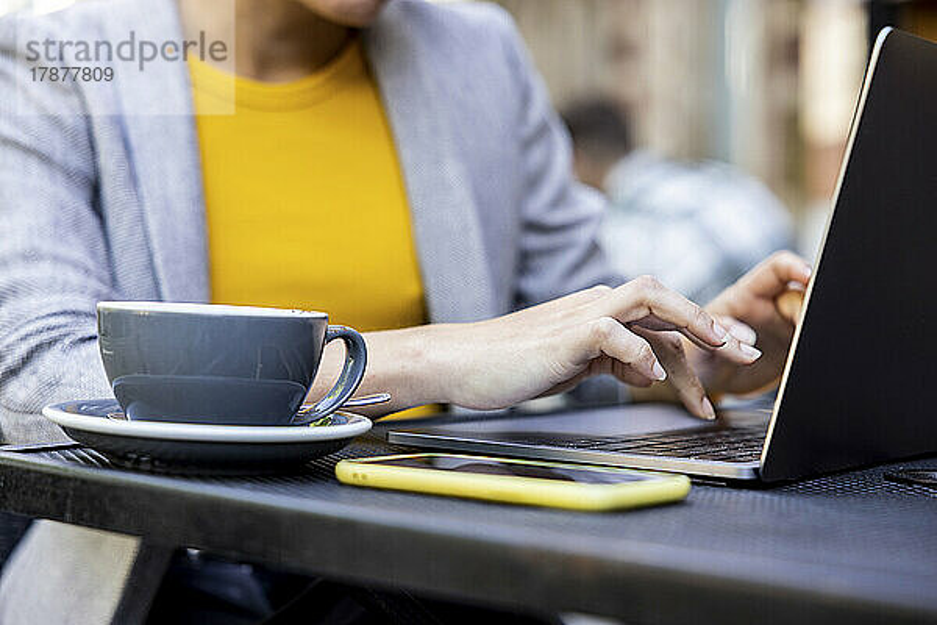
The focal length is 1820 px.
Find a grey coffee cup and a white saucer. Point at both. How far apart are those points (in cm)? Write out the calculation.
Grey coffee cup: pixel (222, 361), depth ≈ 83.5 cm
White saucer: pixel (202, 438), depth ≈ 81.0 cm
Gap in the image plane ≈ 3.4 cm
Depth gap = 83.5 - 81.0 = 2.5 cm
Distance = sqrt(gap in the image plane^2 + depth gap^2) = sqrt(3.4^2 + 2.5^2) = 4.2 cm
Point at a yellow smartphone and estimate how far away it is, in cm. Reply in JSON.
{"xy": [514, 482], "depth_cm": 77.2}
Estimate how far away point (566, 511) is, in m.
0.758
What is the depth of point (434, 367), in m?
1.003
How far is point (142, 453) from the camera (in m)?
0.829
